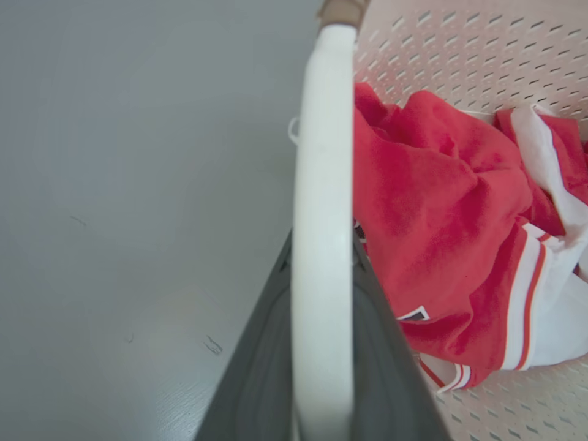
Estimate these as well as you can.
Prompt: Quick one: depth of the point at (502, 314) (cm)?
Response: Depth: 16.1 centimeters.

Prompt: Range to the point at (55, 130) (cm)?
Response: 31.6 centimeters from the camera.

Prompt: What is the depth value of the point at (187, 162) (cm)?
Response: Maybe 34.0 centimeters.

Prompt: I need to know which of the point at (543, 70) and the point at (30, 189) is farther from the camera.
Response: The point at (30, 189) is deeper.

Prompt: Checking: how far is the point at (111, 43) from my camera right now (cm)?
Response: About 33.4 centimeters.

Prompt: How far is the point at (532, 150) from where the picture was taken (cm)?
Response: The depth is 18.9 centimeters.

